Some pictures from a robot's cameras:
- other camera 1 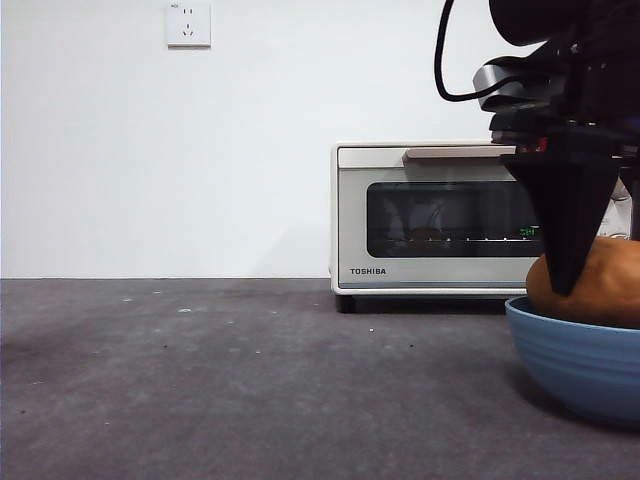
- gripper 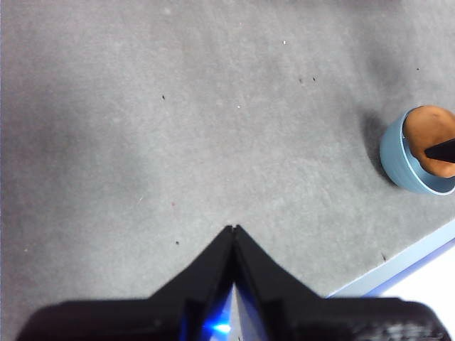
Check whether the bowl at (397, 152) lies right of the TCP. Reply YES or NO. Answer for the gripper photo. YES
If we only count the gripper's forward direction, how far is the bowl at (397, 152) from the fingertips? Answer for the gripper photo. 28.9 centimeters
